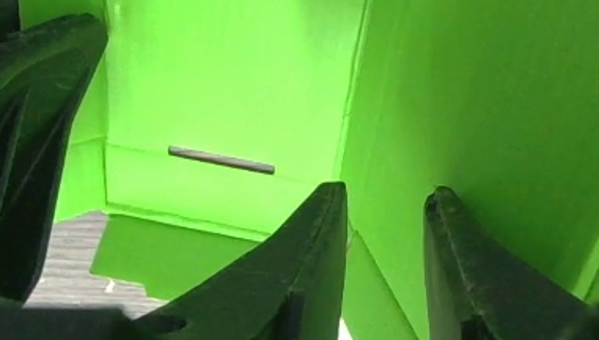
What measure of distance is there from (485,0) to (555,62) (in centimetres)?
2.6

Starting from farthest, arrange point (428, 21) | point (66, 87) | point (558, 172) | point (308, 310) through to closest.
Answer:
point (66, 87), point (428, 21), point (558, 172), point (308, 310)

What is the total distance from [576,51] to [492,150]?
30mm

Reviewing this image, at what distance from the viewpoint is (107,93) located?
0.21m

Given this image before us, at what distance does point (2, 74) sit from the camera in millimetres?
157

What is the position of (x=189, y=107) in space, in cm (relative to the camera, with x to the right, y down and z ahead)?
(-3.3, -1.9, 21.4)

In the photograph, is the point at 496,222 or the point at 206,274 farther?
the point at 206,274

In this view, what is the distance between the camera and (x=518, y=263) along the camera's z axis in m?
0.10

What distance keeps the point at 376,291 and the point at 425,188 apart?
0.04 m

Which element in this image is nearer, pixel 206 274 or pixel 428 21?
pixel 428 21

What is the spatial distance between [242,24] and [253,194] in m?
0.06

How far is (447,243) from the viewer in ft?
0.35

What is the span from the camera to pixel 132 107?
217 millimetres

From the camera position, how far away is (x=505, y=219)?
12.5 centimetres

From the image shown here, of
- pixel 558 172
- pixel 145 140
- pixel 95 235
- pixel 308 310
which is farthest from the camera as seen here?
pixel 95 235

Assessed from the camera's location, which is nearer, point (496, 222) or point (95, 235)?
point (496, 222)

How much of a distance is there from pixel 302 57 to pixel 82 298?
14.2 cm

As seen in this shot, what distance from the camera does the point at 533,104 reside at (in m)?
0.12

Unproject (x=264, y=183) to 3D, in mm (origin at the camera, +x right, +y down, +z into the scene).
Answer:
(-10, 4, 225)

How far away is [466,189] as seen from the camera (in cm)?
13.9

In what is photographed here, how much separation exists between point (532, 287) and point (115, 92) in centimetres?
15.9

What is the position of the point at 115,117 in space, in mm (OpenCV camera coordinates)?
(-56, -17, 220)

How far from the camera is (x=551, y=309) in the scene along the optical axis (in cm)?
7.8
